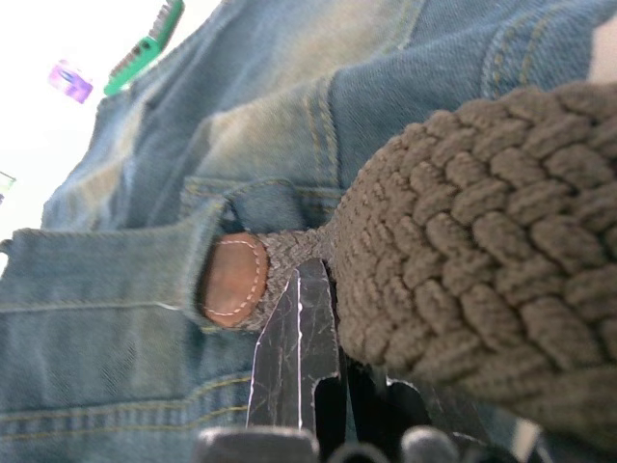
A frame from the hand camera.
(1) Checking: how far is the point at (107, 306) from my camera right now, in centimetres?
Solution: ~16.3 cm.
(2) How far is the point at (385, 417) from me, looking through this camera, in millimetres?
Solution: ~64 mm.
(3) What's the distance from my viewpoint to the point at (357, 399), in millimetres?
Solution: ~69 mm.
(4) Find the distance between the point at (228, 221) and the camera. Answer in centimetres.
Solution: ~15.0 cm.
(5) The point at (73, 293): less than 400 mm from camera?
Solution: Yes.
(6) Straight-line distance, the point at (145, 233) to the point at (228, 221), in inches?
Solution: ~2.2 in.
